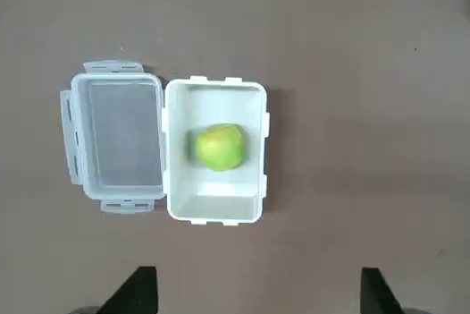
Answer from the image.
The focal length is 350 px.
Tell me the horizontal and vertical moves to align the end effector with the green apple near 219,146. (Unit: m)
0.089 m left and 0.025 m up.

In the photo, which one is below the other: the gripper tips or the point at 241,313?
The point at 241,313.

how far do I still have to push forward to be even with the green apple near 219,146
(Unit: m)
Approx. 0.375 m.

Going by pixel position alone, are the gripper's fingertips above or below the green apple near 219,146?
Below.

